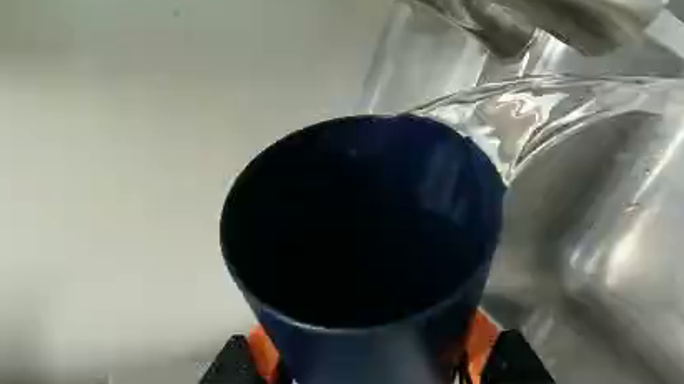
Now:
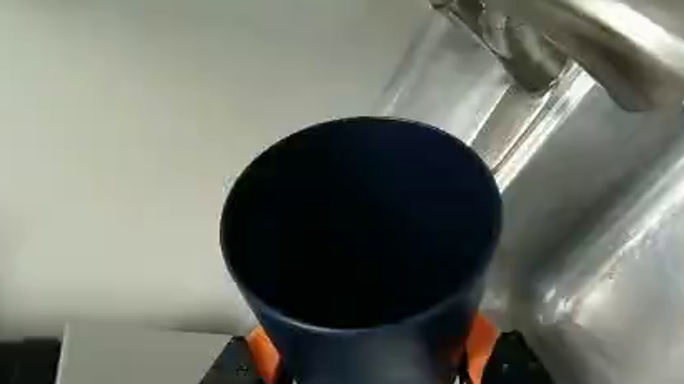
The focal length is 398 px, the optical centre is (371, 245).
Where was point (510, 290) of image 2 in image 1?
[532, 262]
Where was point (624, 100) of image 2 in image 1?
[583, 46]
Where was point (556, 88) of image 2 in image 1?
[533, 48]
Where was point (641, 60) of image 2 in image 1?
[585, 2]
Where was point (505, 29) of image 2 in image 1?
[462, 1]
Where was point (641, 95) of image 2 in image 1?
[598, 37]
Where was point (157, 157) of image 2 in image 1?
[160, 198]
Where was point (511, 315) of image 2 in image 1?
[535, 287]
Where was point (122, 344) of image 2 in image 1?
[163, 382]
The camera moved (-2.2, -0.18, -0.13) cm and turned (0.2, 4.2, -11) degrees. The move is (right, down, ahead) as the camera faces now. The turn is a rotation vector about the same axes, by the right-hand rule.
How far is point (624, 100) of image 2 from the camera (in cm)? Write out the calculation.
In image 1: (583, 46)
Lens distortion: small
Without the rotation = (583, 46) rotated by (-0.2, -4.2, 11) degrees = (579, 95)
Disparity in x = 579 − 624 = -45 px
Pixels from centre = 579 − 371 = 208 px
Depth = (focal length × move right − pixels from centre × move ahead) ÷ disparity = (398 × (-2.2) − 208 × (-0.13)) ÷ (-45) = (-875.6 − (-27.04)) ÷ (-45) = -848.56 ÷ (-45) = 18.9 cm
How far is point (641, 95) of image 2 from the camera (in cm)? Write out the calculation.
In image 1: (598, 37)
Lens distortion: small
Without the rotation = (598, 37) rotated by (-0.2, -4.2, 11) degrees = (594, 90)
Disparity in x = 594 − 641 = -47 px
Pixels from centre = 594 − 371 = 223 px
Depth = (focal length × move right − pixels from centre × move ahead) ÷ disparity = (398 × (-2.2) − 223 × (-0.13)) ÷ (-47) = (-875.6 − (-28.99)) ÷ (-47) = -846.61 ÷ (-47) = 18.0 cm
